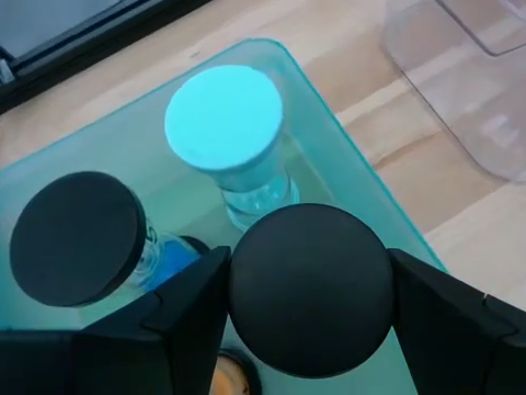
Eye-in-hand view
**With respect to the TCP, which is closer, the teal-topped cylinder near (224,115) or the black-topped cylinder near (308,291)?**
The black-topped cylinder.

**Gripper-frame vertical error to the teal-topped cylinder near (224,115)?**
Up 4.1 cm.

